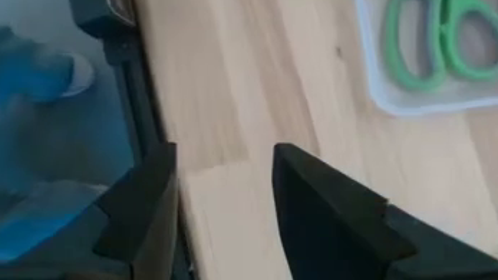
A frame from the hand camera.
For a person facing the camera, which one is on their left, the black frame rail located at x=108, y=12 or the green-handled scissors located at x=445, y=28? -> the green-handled scissors
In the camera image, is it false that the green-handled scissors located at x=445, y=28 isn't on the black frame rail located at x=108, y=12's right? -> yes
